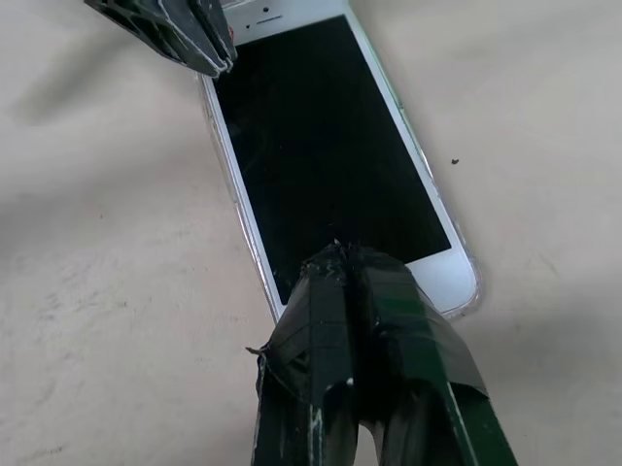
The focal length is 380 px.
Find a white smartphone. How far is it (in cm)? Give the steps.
Position in the image: (325, 165)
Opposite edges: (233, 197), (412, 134)
Apparent span = sqrt((412 - 233)^2 + (197 - 134)^2) = 190 px
Real span ≈ 6.3 cm
Distance from the camera = focal length * real span / apparent span = 380 * 6.3 / 190 = 12.6 cm
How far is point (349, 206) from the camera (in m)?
0.120
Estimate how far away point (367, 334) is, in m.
0.065
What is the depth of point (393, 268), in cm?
7.8
